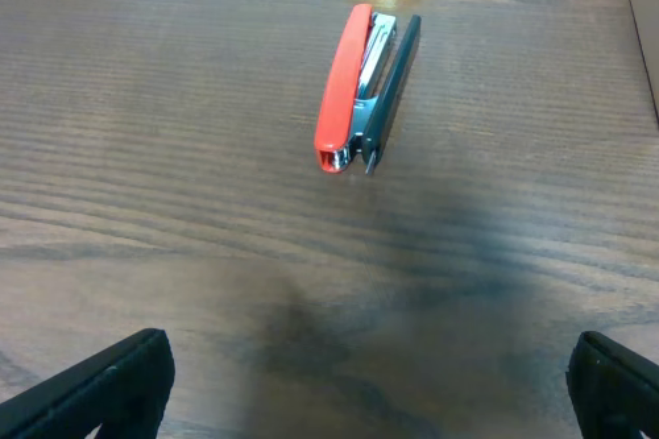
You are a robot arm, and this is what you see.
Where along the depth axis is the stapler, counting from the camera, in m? The stapler sits 0.204 m from the camera.
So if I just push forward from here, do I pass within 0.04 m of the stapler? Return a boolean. true
